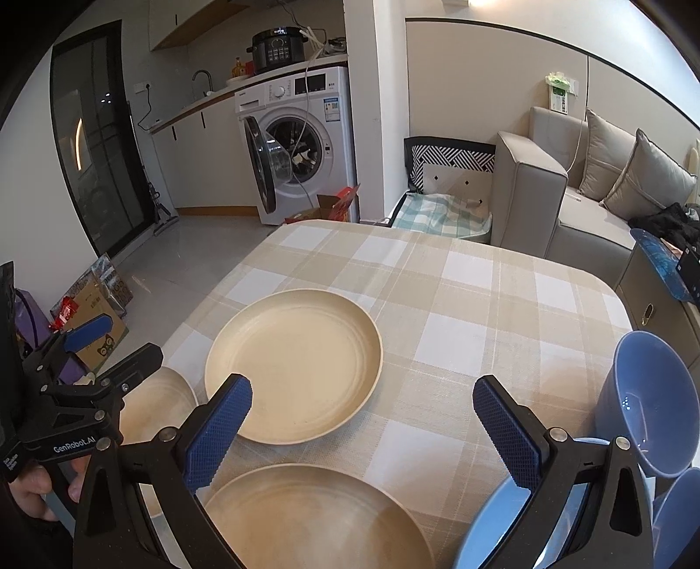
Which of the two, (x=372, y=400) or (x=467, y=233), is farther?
(x=467, y=233)

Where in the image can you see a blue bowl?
(652, 403)

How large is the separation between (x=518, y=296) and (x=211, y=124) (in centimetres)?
181.8

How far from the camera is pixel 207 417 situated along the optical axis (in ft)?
0.237

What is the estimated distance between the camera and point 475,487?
180 mm

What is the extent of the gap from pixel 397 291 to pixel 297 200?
1.110 metres

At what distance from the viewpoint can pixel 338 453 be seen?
217 mm

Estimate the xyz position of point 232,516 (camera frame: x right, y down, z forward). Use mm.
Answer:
(-113, 185, 155)

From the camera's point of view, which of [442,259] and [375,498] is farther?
[442,259]

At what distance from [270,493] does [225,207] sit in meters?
1.950

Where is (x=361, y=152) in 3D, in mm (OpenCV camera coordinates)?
(-3, -658, 1043)

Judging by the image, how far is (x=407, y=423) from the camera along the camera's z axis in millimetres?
235

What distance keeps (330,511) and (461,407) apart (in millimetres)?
158

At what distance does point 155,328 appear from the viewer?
967 mm

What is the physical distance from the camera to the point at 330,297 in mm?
330

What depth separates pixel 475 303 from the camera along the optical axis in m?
0.338

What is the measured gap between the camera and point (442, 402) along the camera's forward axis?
246 mm

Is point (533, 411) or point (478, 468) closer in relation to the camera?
point (478, 468)
